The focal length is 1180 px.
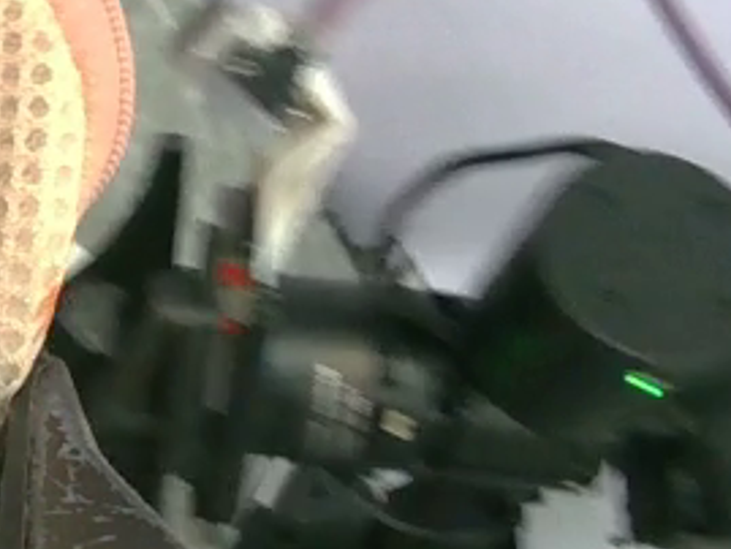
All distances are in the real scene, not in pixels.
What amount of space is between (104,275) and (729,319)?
0.614 feet

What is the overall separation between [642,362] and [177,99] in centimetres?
47.2

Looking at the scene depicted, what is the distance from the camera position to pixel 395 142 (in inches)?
32.56

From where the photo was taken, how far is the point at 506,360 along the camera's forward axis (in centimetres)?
31.9

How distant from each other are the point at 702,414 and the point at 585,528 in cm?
23.6

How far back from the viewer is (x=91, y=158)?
127mm

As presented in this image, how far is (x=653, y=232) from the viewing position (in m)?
0.299

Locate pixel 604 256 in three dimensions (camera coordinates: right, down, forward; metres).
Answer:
(0.052, -0.004, 0.293)

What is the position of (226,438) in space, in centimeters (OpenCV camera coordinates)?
(-3.8, 4.4, 32.1)

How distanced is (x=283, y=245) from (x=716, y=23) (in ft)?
1.527

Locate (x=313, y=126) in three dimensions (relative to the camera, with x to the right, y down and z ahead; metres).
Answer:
(-0.015, -0.040, 0.323)

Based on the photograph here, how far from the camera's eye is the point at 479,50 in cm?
77.3

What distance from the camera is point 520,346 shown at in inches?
12.21

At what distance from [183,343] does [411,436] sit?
0.290ft

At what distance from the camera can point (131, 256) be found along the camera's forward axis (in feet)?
1.266

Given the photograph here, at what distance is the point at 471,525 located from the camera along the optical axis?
550mm

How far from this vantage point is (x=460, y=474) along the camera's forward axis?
359mm
